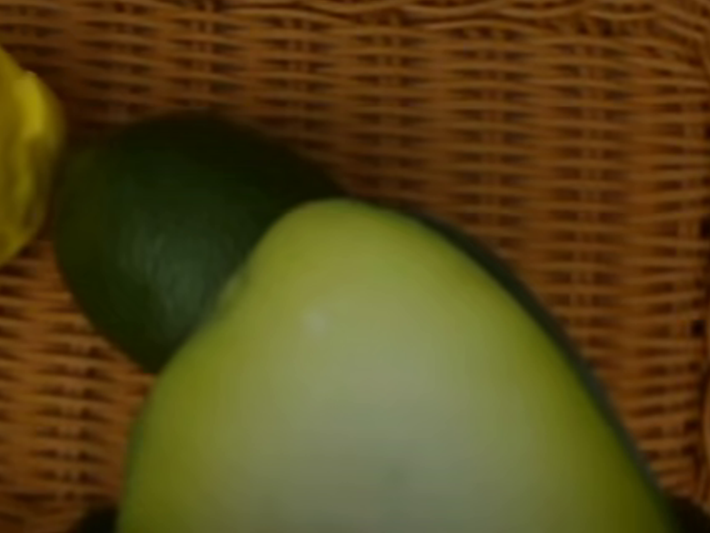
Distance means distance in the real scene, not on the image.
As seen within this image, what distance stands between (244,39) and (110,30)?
0.119 ft

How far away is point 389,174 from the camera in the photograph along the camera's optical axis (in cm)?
27.8

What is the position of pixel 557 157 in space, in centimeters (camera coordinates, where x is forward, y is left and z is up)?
(28.0, -5.6, 3.0)

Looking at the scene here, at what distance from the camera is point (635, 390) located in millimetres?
271

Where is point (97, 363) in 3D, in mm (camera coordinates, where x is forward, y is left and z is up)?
(270, 68, -26)

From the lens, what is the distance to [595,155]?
28.0 centimetres

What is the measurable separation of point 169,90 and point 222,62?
0.02m

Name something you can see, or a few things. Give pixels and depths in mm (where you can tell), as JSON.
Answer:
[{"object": "basket floor", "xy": [325, 29], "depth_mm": 281}, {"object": "avocado", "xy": [390, 445]}]

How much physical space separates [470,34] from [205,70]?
2.88 inches

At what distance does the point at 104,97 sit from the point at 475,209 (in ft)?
0.35

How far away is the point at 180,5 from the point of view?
0.28m

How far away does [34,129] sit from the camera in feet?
0.81

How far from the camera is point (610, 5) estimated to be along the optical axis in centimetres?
27.9

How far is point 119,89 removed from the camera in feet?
0.92

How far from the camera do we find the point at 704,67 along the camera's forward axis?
28.1 cm
